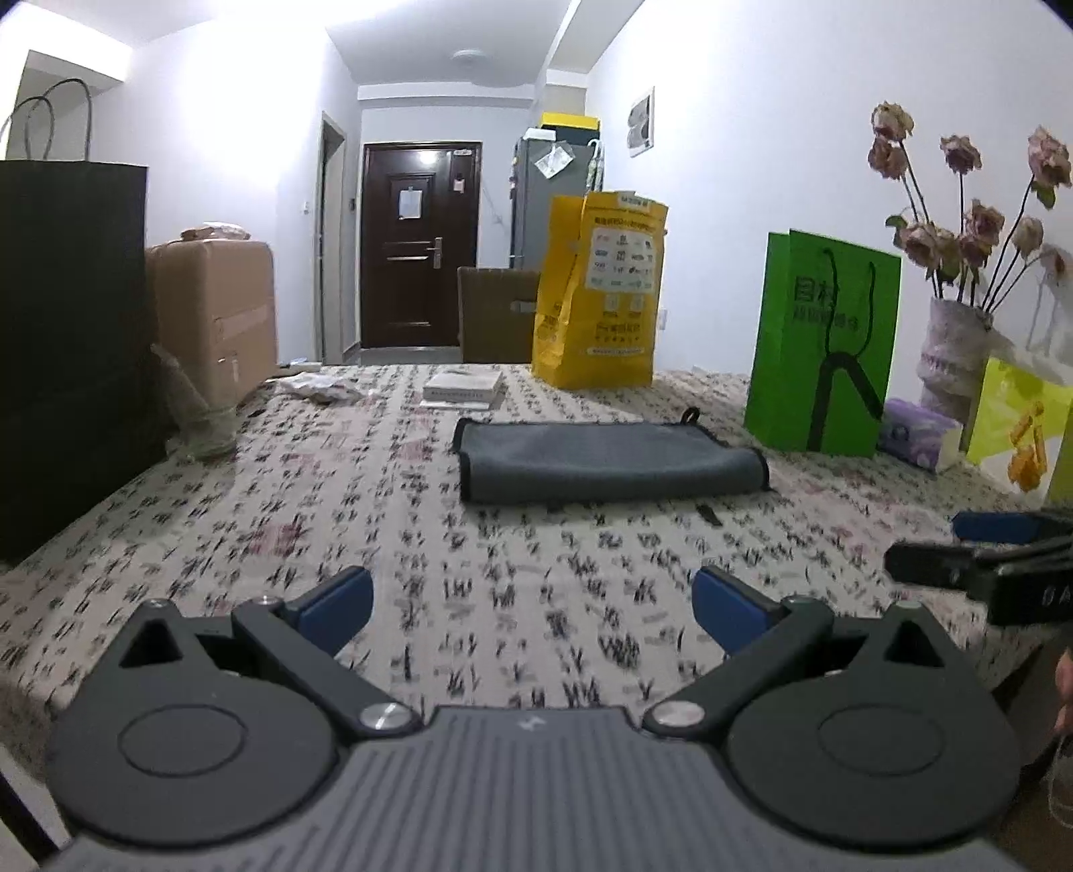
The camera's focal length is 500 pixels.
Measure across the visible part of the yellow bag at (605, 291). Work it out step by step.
Actual span ≈ 19.6 cm
Edge pixels: (539, 285), (658, 296)
Span in the image = sqrt((658 - 539)^2 + (296 - 285)^2) = 120 px
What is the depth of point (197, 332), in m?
0.472
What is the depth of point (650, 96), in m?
2.049
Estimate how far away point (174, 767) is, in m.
0.039
